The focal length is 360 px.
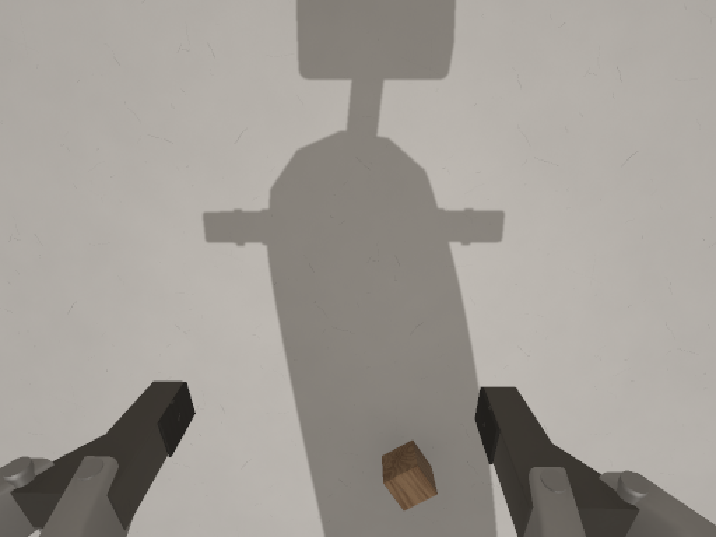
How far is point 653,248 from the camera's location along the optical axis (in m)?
0.220

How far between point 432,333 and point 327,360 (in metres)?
0.071

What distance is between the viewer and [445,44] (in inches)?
7.73

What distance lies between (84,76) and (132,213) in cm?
7.8

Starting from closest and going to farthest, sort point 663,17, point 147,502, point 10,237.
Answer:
1. point 663,17
2. point 10,237
3. point 147,502

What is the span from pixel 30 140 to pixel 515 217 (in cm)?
29.0

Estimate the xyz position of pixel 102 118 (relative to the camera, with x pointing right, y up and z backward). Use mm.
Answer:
(-147, 87, -208)

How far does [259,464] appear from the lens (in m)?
0.261

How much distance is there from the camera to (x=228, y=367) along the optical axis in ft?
0.799

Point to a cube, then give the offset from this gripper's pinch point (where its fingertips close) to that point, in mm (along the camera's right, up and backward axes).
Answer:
(409, 476), offset (39, -96, -131)

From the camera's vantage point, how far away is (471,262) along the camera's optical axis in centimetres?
22.4

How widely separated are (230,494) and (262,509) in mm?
27

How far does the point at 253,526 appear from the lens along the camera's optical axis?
0.898ft

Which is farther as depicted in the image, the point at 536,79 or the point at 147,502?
the point at 147,502

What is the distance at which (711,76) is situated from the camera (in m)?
0.197

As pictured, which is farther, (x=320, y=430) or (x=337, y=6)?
(x=320, y=430)

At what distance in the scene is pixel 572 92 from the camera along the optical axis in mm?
201

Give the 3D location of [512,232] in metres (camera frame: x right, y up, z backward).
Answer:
(0.094, 0.022, -0.219)
